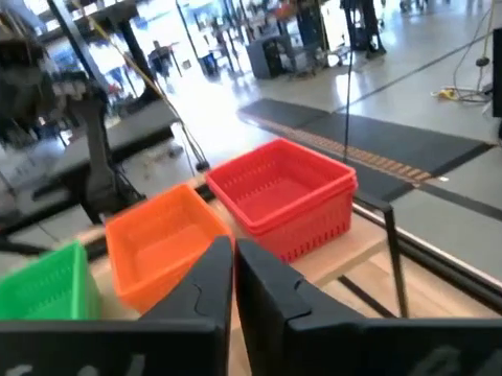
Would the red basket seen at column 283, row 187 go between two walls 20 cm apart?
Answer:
yes
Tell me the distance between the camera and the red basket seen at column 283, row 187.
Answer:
Depth: 44.4 cm.
